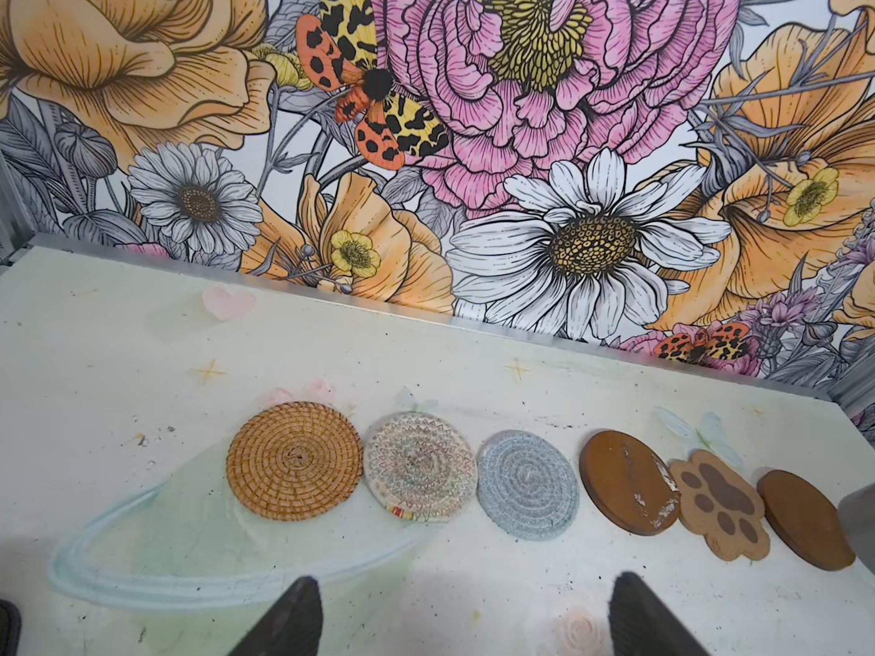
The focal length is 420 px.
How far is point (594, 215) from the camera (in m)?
0.49
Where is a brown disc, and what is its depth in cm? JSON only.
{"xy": [803, 518], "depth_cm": 48.0}
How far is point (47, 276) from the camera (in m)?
0.41
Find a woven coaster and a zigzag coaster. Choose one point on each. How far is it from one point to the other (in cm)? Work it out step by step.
Woven coaster: pixel (294, 460), depth: about 35.6 cm
Zigzag coaster: pixel (420, 467), depth: about 38.5 cm
Gap across the image: about 10.3 cm
Depth gap = 38.5 - 35.6 = 2.9 cm
Straight-line distance = sqrt(gap across the image^2 + depth gap^2) = sqrt(10.3^2 + 2.9^2) = 10.7 cm
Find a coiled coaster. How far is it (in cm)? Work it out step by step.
Pixel: (526, 484)
Edge pixels: (528, 432), (528, 540)
Apparent span = 540 - 432 = 108 px
Physical span: about 10.8 cm
Distance from the camera = focal length * physical span / apparent span = 420 * 10.8 / 108 = 42.0 cm
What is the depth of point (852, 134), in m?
0.45
